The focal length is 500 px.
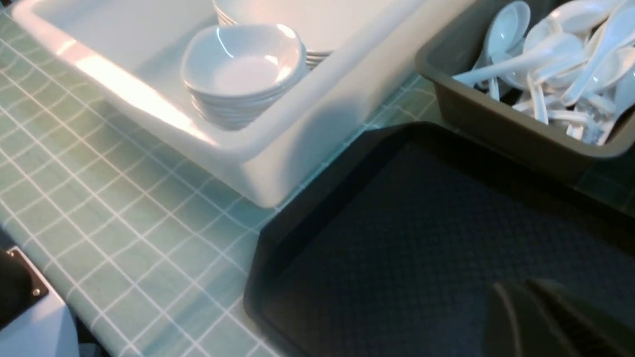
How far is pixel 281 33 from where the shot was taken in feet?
1.867

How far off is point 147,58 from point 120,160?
0.584 feet

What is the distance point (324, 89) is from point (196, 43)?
0.606ft

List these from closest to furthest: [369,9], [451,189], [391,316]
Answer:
[391,316] < [451,189] < [369,9]

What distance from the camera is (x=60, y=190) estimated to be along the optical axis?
0.631 m

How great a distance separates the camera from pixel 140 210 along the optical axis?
591 millimetres

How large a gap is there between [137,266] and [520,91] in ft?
1.558

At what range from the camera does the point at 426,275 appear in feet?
1.568

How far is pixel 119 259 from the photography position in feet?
1.810

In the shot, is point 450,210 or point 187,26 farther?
point 187,26

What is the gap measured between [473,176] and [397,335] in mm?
197

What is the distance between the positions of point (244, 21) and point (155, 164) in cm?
22.9

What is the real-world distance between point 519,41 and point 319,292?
14.94 inches

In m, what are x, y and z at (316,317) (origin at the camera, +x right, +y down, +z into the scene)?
(-0.001, 0.131, 0.470)

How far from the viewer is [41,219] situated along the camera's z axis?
0.605 metres

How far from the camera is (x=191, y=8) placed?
769mm

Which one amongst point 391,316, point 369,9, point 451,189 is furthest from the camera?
point 369,9

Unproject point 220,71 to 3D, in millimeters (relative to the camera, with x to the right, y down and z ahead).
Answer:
(-107, -118, 565)

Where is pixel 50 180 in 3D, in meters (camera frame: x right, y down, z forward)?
(-0.330, 0.003, 0.643)

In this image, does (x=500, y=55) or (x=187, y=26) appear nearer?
(x=500, y=55)

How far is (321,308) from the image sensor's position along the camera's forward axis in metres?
0.474

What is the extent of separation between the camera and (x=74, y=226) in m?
0.590
